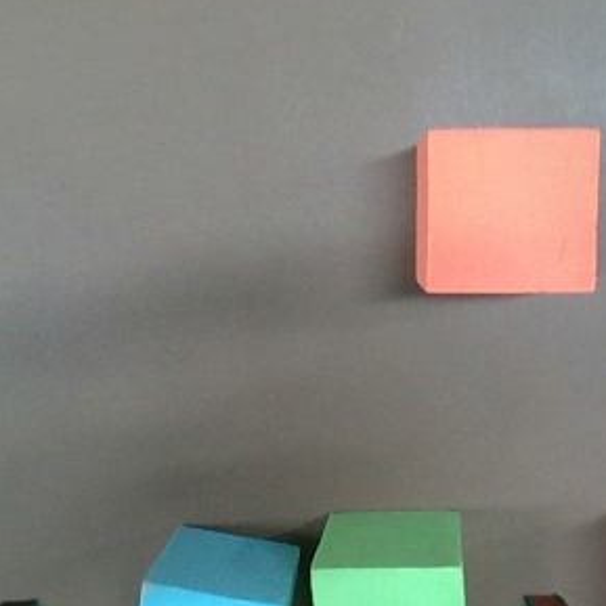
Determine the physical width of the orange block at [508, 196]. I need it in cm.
6.4 centimetres
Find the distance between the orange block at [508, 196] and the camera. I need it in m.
0.294 metres
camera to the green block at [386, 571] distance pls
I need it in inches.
12.3 inches
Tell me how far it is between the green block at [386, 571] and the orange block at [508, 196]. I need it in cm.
15.0 centimetres
